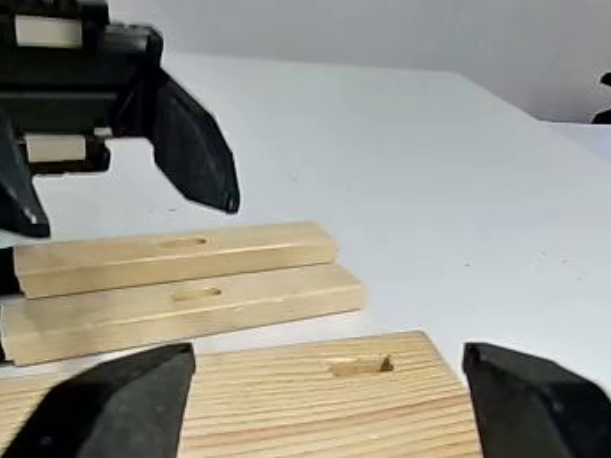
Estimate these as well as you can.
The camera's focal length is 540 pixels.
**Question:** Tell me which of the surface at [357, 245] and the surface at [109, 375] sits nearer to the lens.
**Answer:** It's the surface at [109, 375].

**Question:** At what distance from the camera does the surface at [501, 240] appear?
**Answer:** Approximately 16.5 in.

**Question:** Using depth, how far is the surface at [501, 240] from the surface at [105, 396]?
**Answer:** Estimated: 15.4 in.

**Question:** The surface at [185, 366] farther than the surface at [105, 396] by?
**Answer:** It's 1.0 in deeper.

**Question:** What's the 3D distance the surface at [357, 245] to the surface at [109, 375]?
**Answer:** The distance is about 12.8 in.

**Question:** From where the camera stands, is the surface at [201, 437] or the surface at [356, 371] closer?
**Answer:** The surface at [201, 437] is the nearer one.

